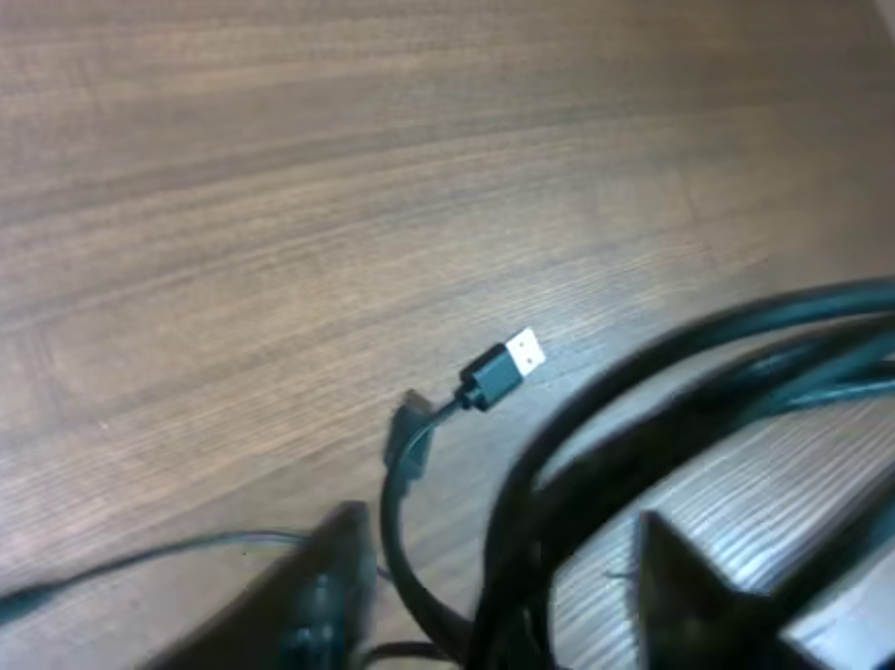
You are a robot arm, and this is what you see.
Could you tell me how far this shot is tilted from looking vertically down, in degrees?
28°.
